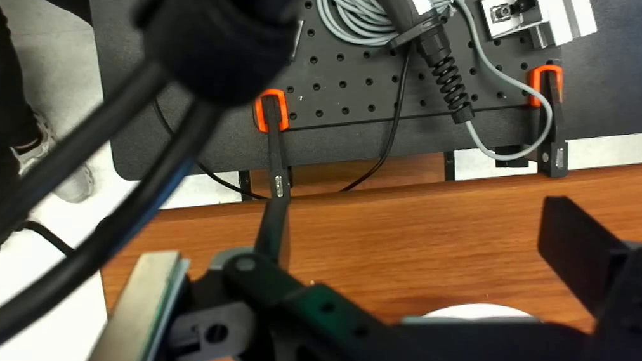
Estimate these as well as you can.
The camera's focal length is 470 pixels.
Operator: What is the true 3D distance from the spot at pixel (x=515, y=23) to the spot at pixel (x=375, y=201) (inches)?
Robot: 8.8
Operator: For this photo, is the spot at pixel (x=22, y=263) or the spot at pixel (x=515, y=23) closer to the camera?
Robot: spot at pixel (x=515, y=23)
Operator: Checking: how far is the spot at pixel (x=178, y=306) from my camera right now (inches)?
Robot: 4.1
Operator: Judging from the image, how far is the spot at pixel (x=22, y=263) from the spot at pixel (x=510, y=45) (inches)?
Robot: 56.8
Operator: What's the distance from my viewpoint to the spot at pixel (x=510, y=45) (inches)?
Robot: 18.0
